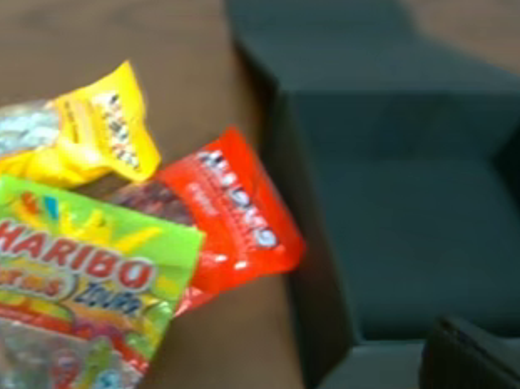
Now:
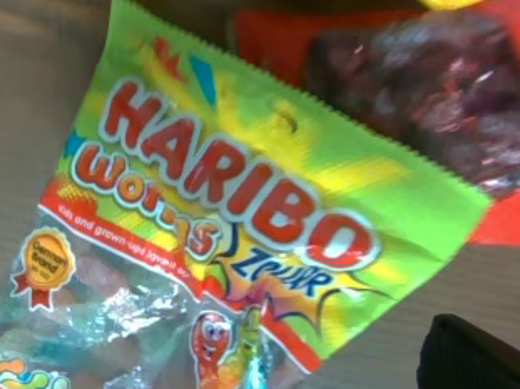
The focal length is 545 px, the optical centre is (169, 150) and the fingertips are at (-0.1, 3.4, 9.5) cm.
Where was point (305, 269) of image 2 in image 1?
[121, 294]
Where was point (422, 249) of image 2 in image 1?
[179, 266]
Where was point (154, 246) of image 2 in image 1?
[19, 306]
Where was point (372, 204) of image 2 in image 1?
[148, 250]
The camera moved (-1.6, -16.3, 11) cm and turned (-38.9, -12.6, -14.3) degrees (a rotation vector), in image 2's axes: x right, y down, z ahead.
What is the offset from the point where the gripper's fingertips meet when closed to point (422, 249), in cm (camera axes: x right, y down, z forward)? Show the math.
In image 1: (179, 266)
Lens distortion: small
Without the rotation = (179, 266) rotated by (38.9, 12.6, 14.3) degrees = (331, -110)
Disparity in y = -110 - 249 = -359 px
Pixels from centre = -110 - 150 = -260 px
Depth = (focal length * move down - pixels from centre * move ahead) / disparity = (545 * (-16.3) - (-260) * 11) / (-359) = (-8883.5 - (-2860)) / (-359) = -6023.5 / (-359) = 16.8 cm
Right of the camera = (x - centre x) * depth / focal length = (422 - 169) * 16.8 / 545 = 7.8 cm
Down from the camera = (y - centre y) * depth / focal length = (249 - 150) * 16.8 / 545 = 3.1 cm
Offset = (right, down, depth) - fingertips = (7.8, 3.1, 16.8) - (-0.1, 3.4, 9.5) = (7.9, -0.3, 7.3) cm
Between the fingers? no
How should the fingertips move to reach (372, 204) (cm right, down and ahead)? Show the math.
In image 1: (148, 250)
Lens distortion: small
Without the rotation = (148, 250) rotated by (38.9, 12.6, 14.3) degrees = (302, -137)
Disparity in y = -137 - 204 = -341 px
Pixels from centre = -137 - 150 = -287 px
Depth = (focal length * move down - pixels from centre * move ahead) / disparity = (545 * (-16.3) - (-287) * 11) / (-341) = (-8883.5 - (-3157)) / (-341) = -5726.5 / (-341) = 16.8 cm
Right of the camera = (x - centre x) * depth / focal length = (372 - 169) * 16.8 / 545 = 6.3 cm
Down from the camera = (y - centre y) * depth / focal length = (204 - 150) * 16.8 / 545 = 1.7 cm
Offset = (right, down, depth) - fingertips = (6.3, 1.7, 16.8) - (-0.1, 3.4, 9.5) = (6.4, -1.7, 7.3) cm
Between the fingers? no
